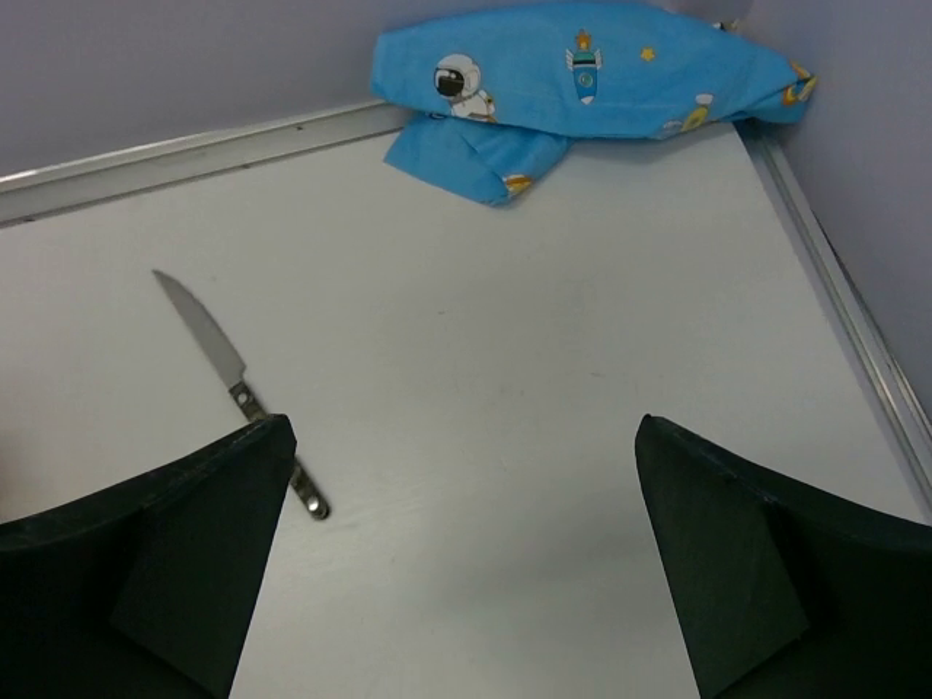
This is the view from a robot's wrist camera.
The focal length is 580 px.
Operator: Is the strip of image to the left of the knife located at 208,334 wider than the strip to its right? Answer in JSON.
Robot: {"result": "no"}
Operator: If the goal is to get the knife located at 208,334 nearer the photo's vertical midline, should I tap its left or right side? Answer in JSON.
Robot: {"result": "left"}
